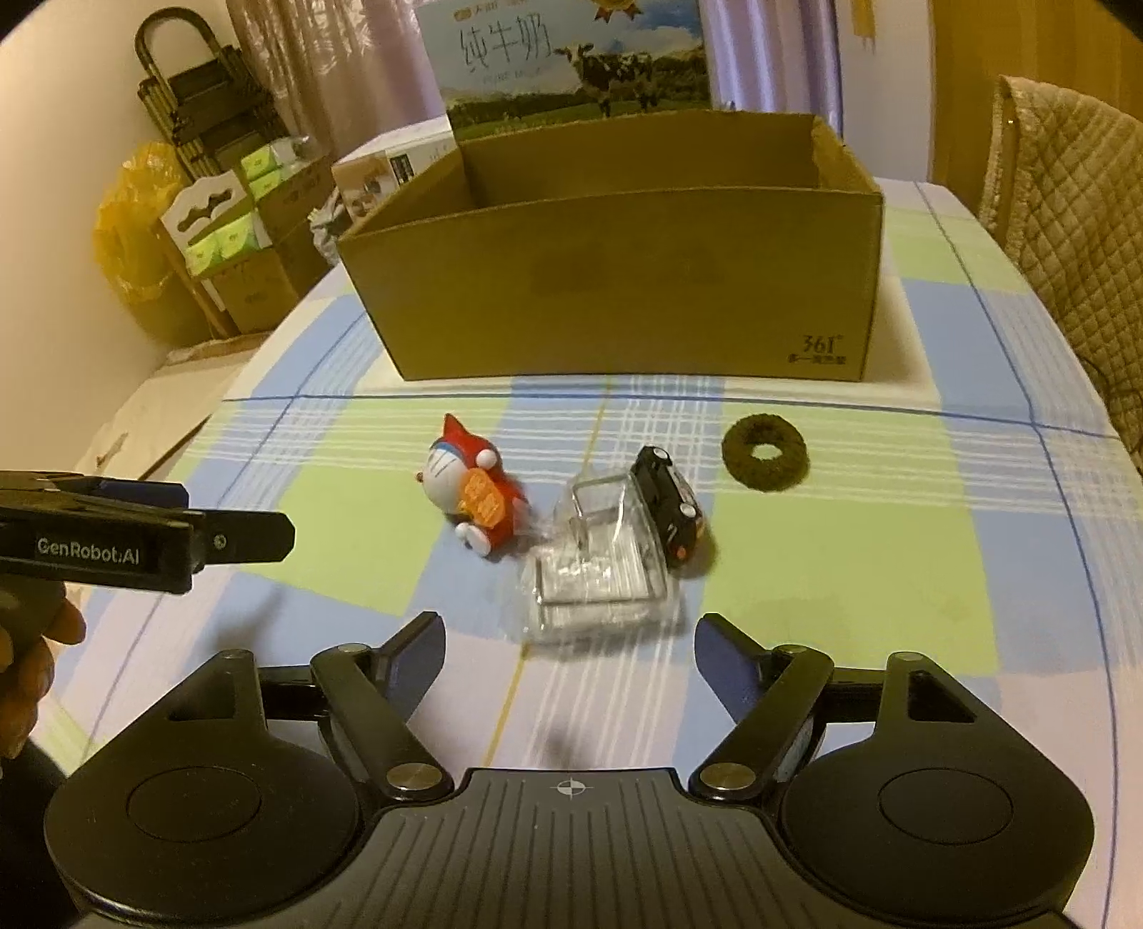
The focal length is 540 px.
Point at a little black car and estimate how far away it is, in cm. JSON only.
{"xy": [672, 504], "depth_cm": 24.3}
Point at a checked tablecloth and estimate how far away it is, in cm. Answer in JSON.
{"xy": [358, 529], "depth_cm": 31.2}
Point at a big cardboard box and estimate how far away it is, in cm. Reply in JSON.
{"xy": [629, 286], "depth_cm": 29.1}
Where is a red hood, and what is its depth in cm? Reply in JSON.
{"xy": [476, 501], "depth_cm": 26.1}
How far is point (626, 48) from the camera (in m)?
0.356
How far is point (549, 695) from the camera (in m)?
0.223
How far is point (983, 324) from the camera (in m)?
0.315
